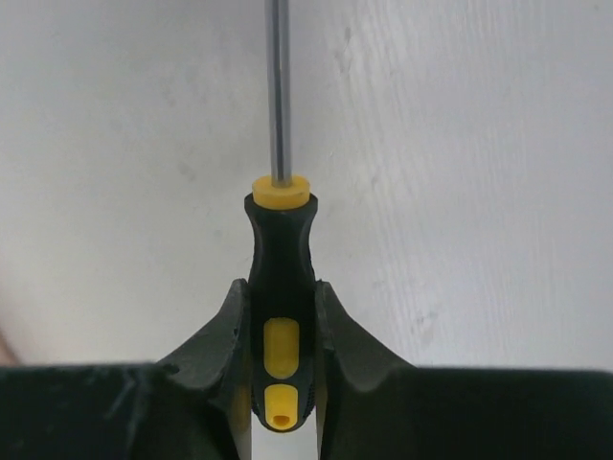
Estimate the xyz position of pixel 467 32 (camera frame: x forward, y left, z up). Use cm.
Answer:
(19.3, -7.4, 9.1)

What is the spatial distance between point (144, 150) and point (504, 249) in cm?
22.0

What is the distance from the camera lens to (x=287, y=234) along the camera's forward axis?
121mm

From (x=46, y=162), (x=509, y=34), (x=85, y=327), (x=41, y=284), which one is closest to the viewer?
(x=509, y=34)

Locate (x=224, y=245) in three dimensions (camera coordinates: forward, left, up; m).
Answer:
(0.251, 0.050, -0.010)

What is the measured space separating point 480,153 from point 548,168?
0.04 m

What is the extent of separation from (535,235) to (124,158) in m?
0.24

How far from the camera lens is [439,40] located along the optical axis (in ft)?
0.64

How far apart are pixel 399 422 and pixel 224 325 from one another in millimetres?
67

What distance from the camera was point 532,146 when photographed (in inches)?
8.83

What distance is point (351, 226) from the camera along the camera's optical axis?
0.25m

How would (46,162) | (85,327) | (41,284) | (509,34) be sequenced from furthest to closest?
(85,327) > (41,284) > (46,162) > (509,34)

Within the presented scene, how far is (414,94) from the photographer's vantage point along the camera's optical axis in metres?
0.21

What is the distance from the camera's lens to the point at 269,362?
12.7 cm

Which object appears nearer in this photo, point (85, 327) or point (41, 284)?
point (41, 284)

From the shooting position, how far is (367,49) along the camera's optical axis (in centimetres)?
19.5

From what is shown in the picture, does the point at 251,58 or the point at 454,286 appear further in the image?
the point at 454,286

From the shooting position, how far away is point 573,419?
0.03m

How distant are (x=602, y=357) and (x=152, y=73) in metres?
0.37

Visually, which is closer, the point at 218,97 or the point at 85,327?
the point at 218,97

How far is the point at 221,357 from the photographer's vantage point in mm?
77

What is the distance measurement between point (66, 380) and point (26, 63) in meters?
0.22

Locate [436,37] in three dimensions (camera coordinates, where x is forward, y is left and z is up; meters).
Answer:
(0.194, -0.060, 0.089)
